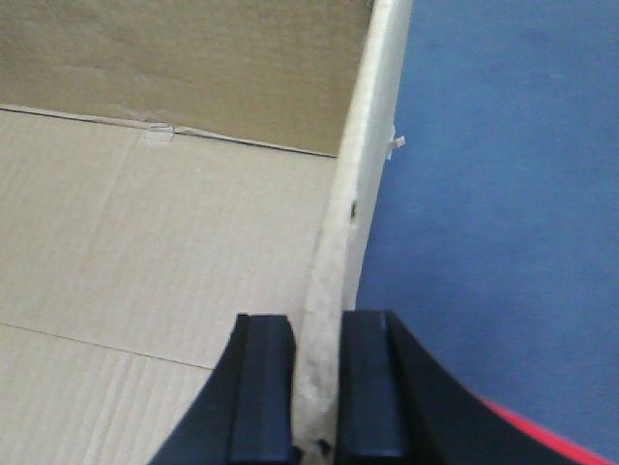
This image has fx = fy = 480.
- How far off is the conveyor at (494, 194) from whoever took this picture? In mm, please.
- 533mm
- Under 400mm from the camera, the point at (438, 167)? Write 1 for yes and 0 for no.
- 0
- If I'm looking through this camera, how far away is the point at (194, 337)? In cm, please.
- 28.1cm
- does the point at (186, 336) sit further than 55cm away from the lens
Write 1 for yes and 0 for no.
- 0
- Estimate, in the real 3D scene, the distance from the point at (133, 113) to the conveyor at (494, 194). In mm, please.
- 385mm
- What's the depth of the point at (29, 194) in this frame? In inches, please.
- 13.0in
